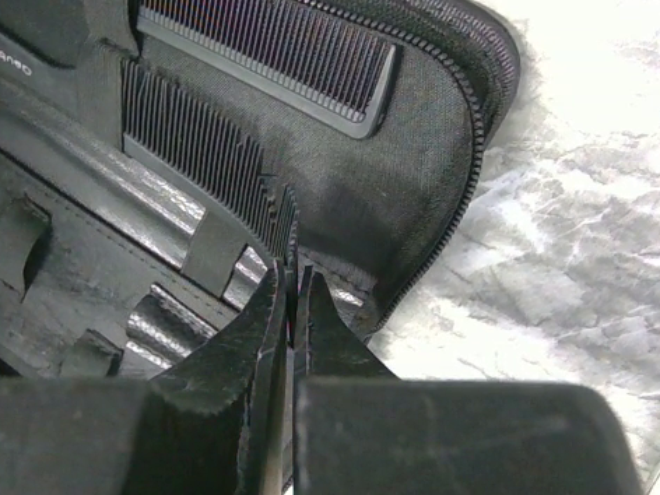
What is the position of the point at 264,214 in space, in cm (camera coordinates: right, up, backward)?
(-2.0, 1.0, -16.7)

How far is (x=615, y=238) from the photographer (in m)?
0.13

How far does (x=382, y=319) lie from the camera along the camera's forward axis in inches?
6.61

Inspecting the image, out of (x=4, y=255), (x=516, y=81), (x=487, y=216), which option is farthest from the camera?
(x=4, y=255)

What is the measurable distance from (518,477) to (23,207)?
0.21 metres

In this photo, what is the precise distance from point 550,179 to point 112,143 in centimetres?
13.4

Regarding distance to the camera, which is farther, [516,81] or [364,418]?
[516,81]

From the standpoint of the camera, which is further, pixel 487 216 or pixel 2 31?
pixel 2 31

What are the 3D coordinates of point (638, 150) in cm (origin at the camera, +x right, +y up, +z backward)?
(6.9, 2.2, -12.2)

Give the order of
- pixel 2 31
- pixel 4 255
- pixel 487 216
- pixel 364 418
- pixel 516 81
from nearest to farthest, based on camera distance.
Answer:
1. pixel 364 418
2. pixel 516 81
3. pixel 487 216
4. pixel 2 31
5. pixel 4 255

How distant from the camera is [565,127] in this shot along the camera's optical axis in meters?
0.13

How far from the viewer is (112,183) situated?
7.44 inches

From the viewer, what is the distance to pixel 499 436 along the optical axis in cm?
3.2

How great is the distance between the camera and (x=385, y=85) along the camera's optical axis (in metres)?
0.13

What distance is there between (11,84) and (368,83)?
13.2cm

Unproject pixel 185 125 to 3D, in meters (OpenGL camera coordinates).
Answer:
(-0.044, 0.037, -0.163)

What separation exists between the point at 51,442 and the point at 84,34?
15.9cm

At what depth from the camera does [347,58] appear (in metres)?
0.13

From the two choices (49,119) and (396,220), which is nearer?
(396,220)

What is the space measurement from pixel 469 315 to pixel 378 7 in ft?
0.29

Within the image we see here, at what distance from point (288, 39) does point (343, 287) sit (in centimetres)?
7.5

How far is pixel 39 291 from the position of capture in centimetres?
21.3

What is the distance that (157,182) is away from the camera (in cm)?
18.1
